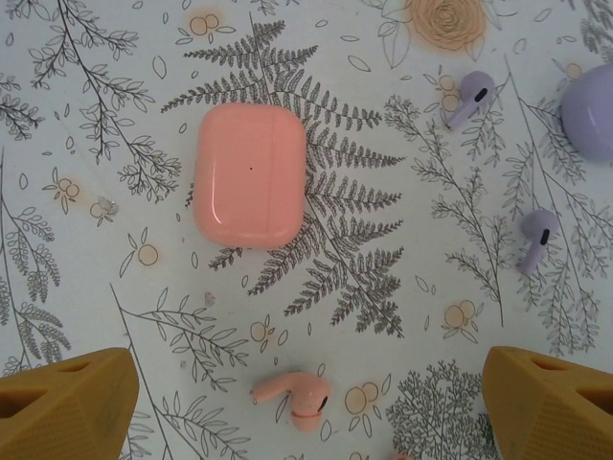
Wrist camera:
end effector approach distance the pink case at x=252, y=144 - 0.080 meters
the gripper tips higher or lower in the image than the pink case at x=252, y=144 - Lower
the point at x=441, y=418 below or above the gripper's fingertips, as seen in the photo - Below
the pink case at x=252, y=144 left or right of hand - Left
